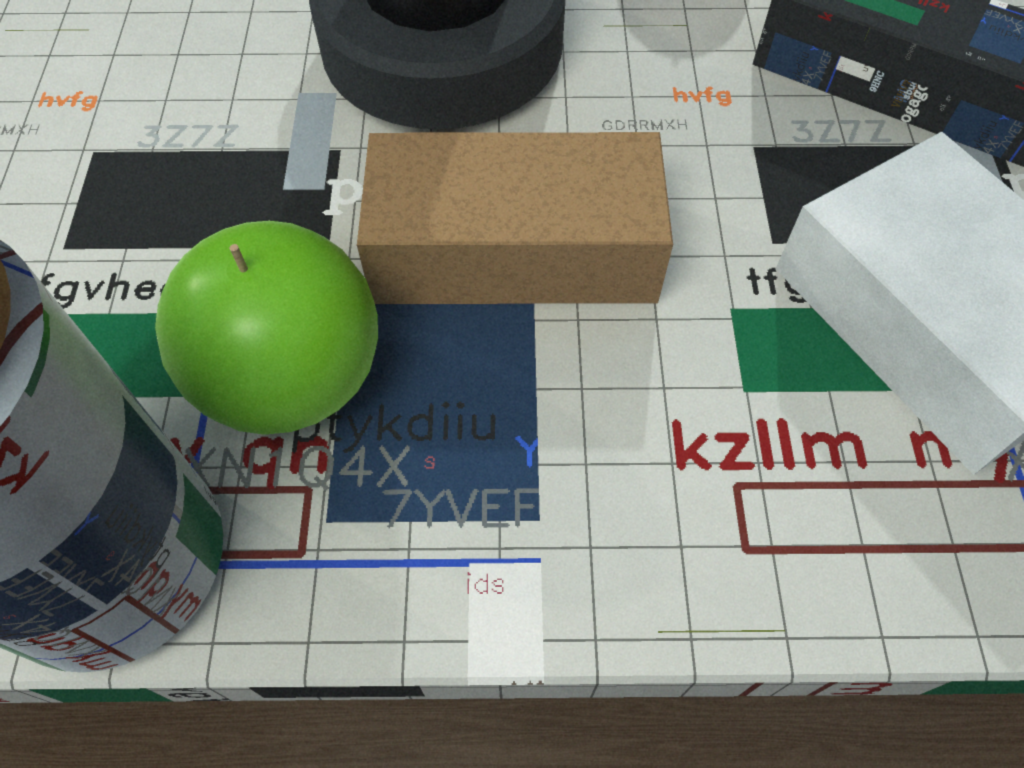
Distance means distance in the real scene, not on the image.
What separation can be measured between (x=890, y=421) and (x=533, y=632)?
14.7 cm

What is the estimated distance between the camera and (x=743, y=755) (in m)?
0.935

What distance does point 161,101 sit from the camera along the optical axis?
0.380m

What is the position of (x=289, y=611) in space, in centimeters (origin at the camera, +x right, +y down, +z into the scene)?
(-7.0, 7.2, 27.0)

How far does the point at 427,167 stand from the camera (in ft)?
1.020

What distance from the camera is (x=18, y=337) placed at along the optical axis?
166 mm

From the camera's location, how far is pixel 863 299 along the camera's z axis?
0.297m

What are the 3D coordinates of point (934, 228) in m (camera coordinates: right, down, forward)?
(0.146, -0.054, 0.296)

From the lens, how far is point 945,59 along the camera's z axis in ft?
1.120

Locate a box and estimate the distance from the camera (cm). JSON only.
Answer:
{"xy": [515, 218], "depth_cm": 29.9}

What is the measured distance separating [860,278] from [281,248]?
19.3 centimetres

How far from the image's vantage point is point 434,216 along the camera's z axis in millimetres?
300

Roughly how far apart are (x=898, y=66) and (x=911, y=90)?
12 mm

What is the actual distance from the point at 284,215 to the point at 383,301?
62 mm

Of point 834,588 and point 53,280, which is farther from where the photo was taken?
point 53,280

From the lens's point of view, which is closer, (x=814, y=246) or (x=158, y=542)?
(x=158, y=542)

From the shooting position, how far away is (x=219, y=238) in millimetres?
265

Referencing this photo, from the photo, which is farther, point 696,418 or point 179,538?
point 696,418
